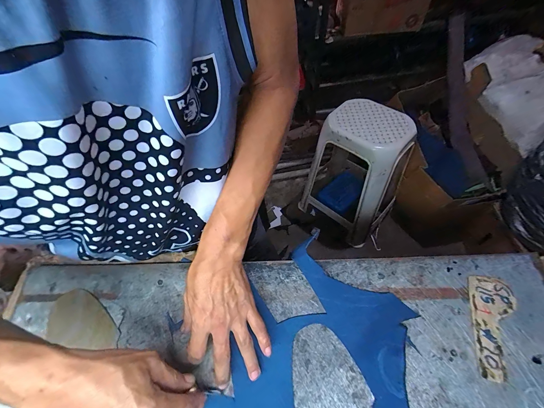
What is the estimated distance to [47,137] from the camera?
0.504ft

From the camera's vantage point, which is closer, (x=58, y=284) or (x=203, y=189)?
(x=203, y=189)

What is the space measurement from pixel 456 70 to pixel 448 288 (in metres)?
1.48

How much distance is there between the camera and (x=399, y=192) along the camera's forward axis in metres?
1.47

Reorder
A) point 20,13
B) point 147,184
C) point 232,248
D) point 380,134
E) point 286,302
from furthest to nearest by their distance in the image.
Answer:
1. point 380,134
2. point 286,302
3. point 232,248
4. point 147,184
5. point 20,13

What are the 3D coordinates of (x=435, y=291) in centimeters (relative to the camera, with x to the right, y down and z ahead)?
(23.3, 12.5, 35.7)

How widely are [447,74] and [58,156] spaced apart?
178.2 centimetres

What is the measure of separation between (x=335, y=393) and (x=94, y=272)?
382mm

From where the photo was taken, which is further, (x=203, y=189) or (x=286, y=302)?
(x=286, y=302)

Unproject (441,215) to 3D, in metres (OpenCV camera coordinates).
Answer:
(0.968, 0.064, 1.431)

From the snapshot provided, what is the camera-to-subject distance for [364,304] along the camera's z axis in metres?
0.35

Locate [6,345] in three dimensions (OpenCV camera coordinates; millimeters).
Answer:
(-230, 123, 213)

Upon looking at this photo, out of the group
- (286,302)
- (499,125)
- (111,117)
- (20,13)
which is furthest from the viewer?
(499,125)

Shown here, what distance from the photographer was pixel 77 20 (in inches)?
5.36

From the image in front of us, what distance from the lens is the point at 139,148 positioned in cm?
22.1

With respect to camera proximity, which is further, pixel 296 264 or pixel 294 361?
pixel 296 264

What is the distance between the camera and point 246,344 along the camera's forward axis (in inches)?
11.86

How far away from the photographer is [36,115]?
14.4 centimetres

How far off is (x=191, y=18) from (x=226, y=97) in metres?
0.07

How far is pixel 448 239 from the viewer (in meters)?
1.39

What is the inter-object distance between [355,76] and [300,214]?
0.94 m

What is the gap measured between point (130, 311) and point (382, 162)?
3.124ft

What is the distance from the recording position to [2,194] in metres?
0.18
